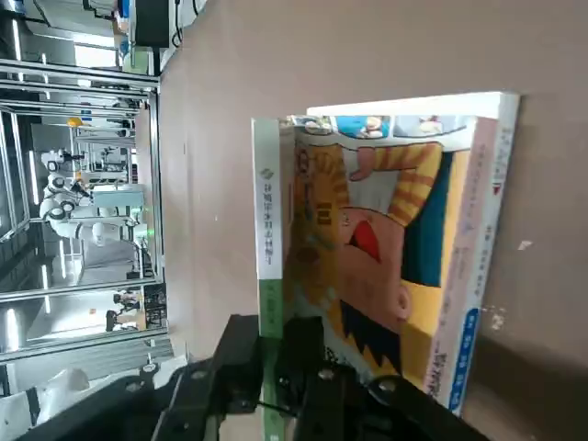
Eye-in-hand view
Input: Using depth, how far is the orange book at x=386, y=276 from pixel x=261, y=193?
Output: 103 mm
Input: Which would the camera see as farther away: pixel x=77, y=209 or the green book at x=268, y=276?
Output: Farther: pixel x=77, y=209
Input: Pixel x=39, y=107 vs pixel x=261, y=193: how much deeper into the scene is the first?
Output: Pixel x=39, y=107 is 5221 mm farther back.
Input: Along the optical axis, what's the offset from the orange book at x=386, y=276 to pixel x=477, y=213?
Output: I'd say -39 mm.
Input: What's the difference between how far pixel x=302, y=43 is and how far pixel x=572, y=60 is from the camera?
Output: Something like 190 mm.
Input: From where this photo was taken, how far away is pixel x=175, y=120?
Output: I'd say 1101 mm.
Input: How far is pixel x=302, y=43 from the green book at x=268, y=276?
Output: Estimated: 270 mm.
